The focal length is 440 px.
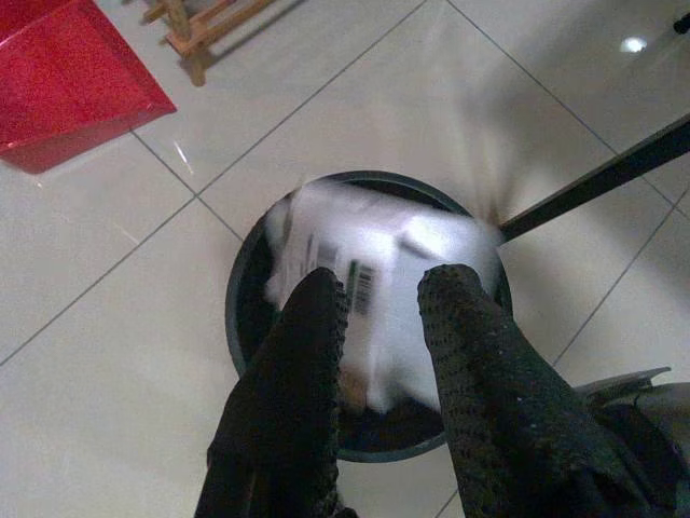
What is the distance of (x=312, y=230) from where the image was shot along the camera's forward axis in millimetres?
348

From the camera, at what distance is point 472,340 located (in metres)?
0.071

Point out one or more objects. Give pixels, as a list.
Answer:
- barcode (363, 289)

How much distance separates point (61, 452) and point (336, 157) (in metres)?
0.528

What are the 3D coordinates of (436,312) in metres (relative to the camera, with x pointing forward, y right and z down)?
(0.088, 0.018, 0.011)

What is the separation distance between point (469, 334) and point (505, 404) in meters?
0.014

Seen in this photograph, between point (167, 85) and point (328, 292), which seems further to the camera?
point (167, 85)

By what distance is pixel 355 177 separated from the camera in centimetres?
41.5

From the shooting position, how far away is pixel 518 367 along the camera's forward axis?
0.064 metres

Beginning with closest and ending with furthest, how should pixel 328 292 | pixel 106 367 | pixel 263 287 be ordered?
1. pixel 328 292
2. pixel 263 287
3. pixel 106 367

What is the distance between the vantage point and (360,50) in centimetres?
69.1

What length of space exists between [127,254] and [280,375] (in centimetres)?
60.2

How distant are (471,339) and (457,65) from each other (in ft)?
2.425

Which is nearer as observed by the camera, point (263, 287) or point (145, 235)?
point (263, 287)

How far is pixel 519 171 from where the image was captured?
69.4 centimetres

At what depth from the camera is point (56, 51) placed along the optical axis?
61.2cm

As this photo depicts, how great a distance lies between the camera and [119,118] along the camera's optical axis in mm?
600

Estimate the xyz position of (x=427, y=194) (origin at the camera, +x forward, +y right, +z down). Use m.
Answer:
(0.424, 0.077, -0.063)
